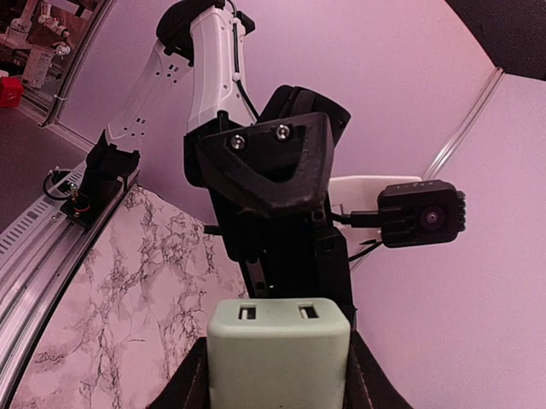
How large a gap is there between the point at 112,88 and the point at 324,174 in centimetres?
73.8

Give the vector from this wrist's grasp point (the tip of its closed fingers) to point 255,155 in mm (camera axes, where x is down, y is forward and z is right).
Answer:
(-73, 40, -6)

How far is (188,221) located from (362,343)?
0.665m

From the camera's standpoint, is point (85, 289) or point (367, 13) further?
point (367, 13)

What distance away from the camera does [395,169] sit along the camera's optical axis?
0.851 metres

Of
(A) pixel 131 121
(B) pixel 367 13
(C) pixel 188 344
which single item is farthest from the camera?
(B) pixel 367 13

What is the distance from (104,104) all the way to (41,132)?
18.2cm

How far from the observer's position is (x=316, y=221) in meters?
0.174

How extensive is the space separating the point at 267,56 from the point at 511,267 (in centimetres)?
76.9

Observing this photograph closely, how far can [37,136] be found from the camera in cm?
54.8

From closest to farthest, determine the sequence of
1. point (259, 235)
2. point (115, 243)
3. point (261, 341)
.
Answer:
point (261, 341) < point (259, 235) < point (115, 243)

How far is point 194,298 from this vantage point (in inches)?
19.97

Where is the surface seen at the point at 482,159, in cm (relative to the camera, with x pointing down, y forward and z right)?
(-12.6, 69.9, 63.6)

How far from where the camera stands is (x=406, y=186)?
164 millimetres

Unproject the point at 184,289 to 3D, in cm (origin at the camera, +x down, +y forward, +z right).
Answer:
(15.8, 50.8, -14.8)

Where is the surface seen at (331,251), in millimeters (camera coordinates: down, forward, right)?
(28, 167, 38)

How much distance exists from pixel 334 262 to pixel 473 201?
73.4cm

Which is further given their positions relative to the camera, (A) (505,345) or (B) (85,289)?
(A) (505,345)

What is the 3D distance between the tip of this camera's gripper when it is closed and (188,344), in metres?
0.376

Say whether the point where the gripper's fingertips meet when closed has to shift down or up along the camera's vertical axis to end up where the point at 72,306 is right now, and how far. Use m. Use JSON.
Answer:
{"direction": "down", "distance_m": 0.090}

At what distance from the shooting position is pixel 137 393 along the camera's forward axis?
11.41 inches

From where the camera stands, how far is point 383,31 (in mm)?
663

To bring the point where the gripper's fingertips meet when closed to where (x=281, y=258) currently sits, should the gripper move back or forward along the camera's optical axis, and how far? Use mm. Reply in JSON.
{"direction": "forward", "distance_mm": 85}

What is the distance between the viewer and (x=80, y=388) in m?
0.246

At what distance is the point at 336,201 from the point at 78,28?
120.6 cm

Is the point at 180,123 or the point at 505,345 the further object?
the point at 180,123

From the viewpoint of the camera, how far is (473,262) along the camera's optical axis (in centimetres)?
59.3
